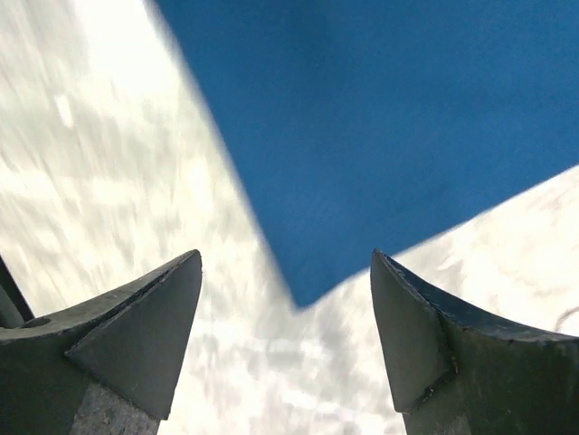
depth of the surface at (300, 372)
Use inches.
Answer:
10.3
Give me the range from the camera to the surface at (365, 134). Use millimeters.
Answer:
213
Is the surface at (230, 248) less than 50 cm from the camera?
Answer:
yes
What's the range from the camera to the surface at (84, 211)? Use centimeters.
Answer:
21.3
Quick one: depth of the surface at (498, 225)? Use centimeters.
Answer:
24.3
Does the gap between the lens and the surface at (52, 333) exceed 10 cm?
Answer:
no
